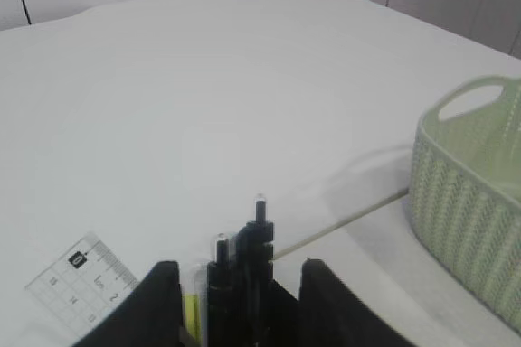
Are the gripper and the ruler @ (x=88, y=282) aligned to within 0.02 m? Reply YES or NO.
NO
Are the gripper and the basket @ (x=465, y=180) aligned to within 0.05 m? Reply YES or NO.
NO
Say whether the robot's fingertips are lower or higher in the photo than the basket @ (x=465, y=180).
The robot's fingertips are lower in the photo.
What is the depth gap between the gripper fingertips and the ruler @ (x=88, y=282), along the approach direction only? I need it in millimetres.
35 mm from the fingertips.
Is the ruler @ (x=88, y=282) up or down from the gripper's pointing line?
In the gripper's frame, the vertical direction toward the ruler @ (x=88, y=282) is down.
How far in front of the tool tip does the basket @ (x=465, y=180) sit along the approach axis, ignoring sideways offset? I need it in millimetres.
About 136 mm.
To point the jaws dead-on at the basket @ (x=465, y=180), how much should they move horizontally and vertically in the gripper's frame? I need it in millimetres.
It's 129 mm to the right and 21 mm down.
